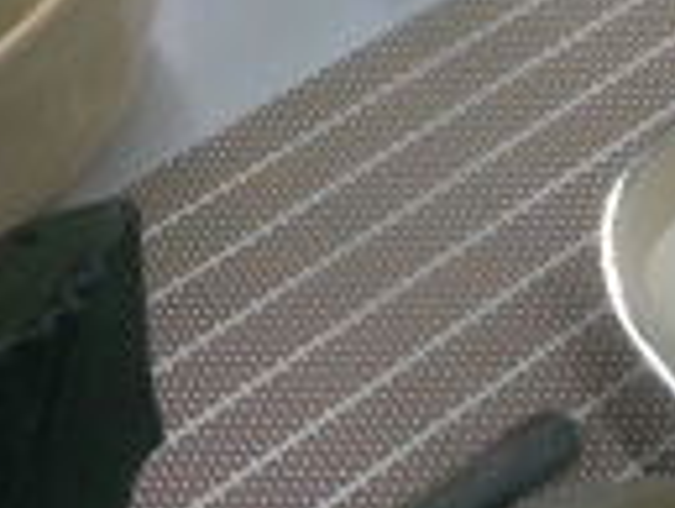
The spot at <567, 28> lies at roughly 0.232 m from the camera.
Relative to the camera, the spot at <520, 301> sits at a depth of 0.205 m.
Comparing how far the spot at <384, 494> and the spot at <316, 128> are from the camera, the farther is the spot at <316, 128>.
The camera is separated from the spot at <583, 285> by 0.205 m.
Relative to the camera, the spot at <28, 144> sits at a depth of 0.187 m.
